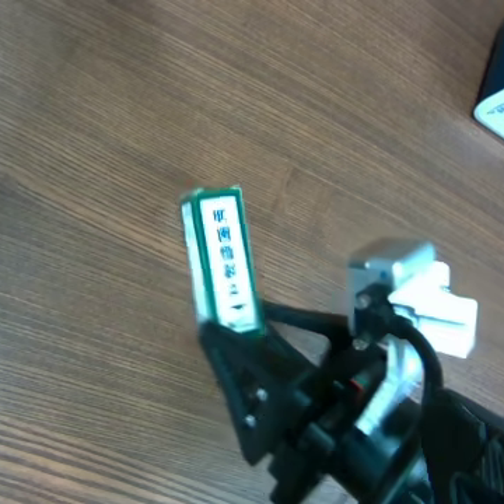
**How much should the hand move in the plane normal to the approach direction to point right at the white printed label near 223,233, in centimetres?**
Shift 1.5 cm right and 3.7 cm down.

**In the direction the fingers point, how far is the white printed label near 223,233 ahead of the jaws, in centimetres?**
18.0 cm forward.

